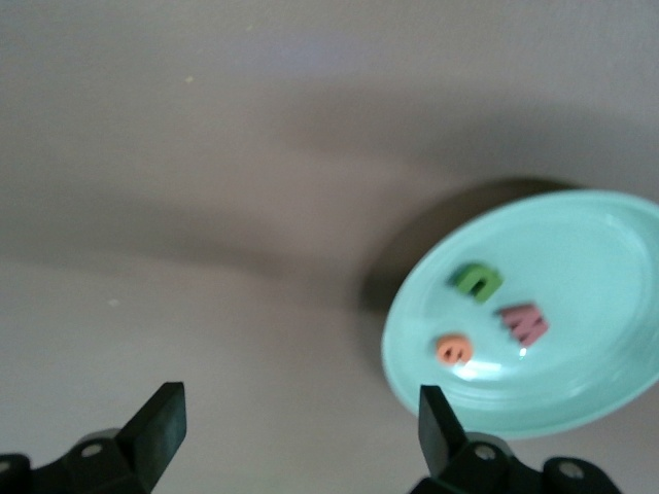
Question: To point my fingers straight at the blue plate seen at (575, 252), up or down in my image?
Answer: up

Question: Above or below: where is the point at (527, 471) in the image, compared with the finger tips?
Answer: below

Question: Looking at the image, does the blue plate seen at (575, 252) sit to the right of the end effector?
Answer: yes

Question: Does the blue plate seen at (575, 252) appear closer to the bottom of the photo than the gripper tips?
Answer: no

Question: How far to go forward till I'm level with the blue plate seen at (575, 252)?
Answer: 8.5 cm

